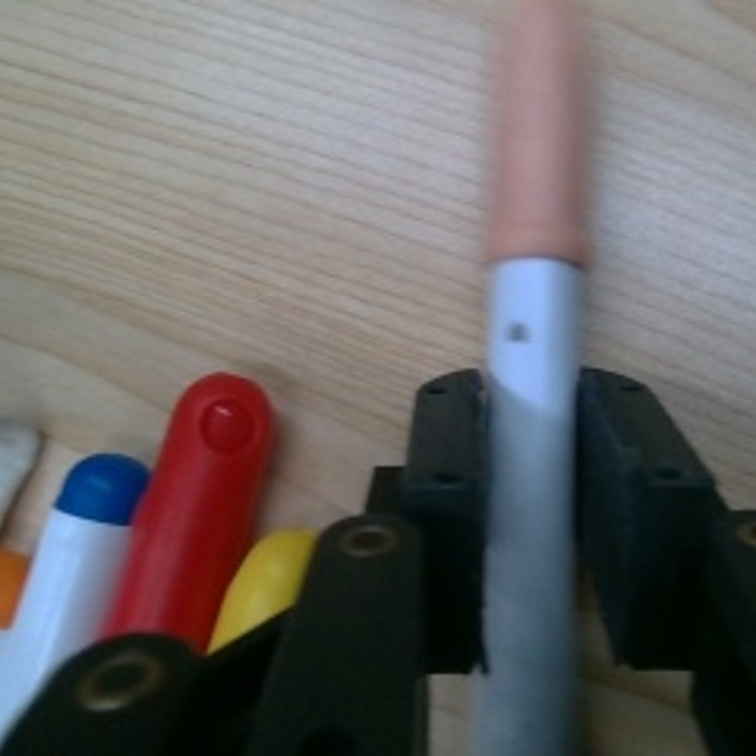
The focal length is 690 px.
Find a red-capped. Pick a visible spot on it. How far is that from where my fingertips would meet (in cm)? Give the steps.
Where the fingertips would meet: pixel (525, 418), depth ≈ 11.2 cm
Red-capped: pixel (196, 511), depth ≈ 10.5 cm
Ahead = object depth - fingertip depth = 10.5 - 11.2 = -0.7 cm
Right of the fingertips ≈ -5.1 cm
Down from the fingertips ≈ 1.4 cm
Straight-line distance = √(ahead² + right² + down²) = √((-0.7)² + (-5.1)² + 1.4²) = 5.3 cm
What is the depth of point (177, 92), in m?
0.132
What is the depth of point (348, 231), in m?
0.123
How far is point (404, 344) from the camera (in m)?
0.119
